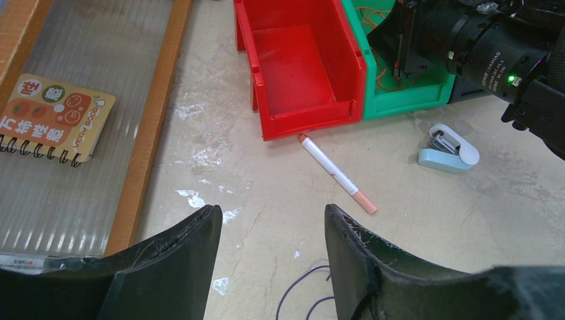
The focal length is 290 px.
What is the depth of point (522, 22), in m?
0.206
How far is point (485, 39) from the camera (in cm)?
22.2
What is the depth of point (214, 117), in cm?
34.8
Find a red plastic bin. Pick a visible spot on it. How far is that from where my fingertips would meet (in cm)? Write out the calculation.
Where the fingertips would meet: pixel (271, 211), depth ≈ 14.8 cm
Red plastic bin: pixel (295, 36), depth ≈ 39.7 cm
Forward = object depth − fingertip depth = 39.7 − 14.8 = 24.9 cm
Right of the fingertips ≈ 2.0 cm
Down from the fingertips ≈ -20.1 cm
Distance = √(forward² + right² + down²) = √(24.9² + 2.0² + (-20.1)²) = 32.1 cm
